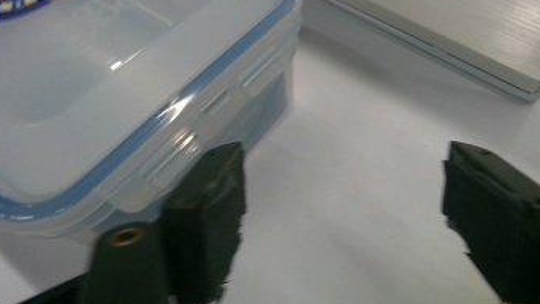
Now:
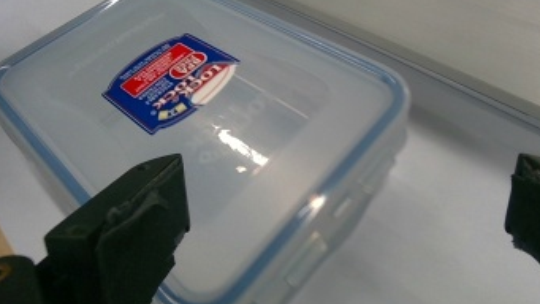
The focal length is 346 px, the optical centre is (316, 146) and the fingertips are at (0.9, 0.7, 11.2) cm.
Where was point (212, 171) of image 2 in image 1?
[61, 68]
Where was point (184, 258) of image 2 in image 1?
[16, 157]
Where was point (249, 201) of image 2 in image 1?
[102, 101]
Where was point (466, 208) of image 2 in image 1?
[372, 135]
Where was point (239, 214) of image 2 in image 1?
[89, 114]
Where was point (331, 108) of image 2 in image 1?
[214, 6]
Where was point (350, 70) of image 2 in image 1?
out of view
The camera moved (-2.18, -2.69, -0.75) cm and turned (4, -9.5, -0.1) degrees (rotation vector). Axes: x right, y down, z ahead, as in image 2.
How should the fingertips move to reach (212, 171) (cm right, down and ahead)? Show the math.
In image 1: (61, 68)
Lens distortion: small
Without the rotation = (61, 68) rotated by (-4, 9.5, 0.1) degrees = (143, 99)
Parallax in y = 99 - 171 = -72 px
Pixels from centre = 99 - 146 = -47 px
Depth = (focal length × move down - pixels from centre × move ahead) / parallax = (346 × (-2.69) - (-47) × (-0.75)) / (-72) = (-930.74 - 35.25) / (-72) = -965.99 / (-72) = 13.4 cm
Right of the camera = (x - centre x) × depth / focal length = (212 - 316) × 13.4 / 346 = -4.0 cm
Down from the camera = (y - centre y) × depth / focal length = (171 - 146) × 13.4 / 346 = 1.0 cm
Offset = (right, down, depth) - fingertips = (-4.0, 1.0, 13.4) - (0.9, 0.7, 11.2) = (-4.9, 0.3, 2.2) cm
Between the fingers? no
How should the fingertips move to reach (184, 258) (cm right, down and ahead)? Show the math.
In image 1: (16, 157)
Lens distortion: small
Without the rotation = (16, 157) rotated by (-4, 9.5, 0.1) degrees = (104, 178)
Parallax in x = 104 - 184 = -80 px
Pixels from centre = 104 - 316 = -212 px
Depth = (focal length × move right - pixels from centre × move ahead) / parallax = (346 × (-2.18) - (-212) × (-0.75)) / (-80) = (-754.28 - 159) / (-80) = -913.28 / (-80) = 11.4 cm
Right of the camera = (x - centre x) × depth / focal length = (184 - 316) × 11.4 / 346 = -4.3 cm
Down from the camera = (y - centre y) × depth / focal length = (258 - 146) × 11.4 / 346 = 3.7 cm
Offset = (right, down, depth) - fingertips = (-4.3, 3.7, 11.4) - (0.9, 0.7, 11.2) = (-5.2, 3.0, 0.2) cm
Between the fingers? no
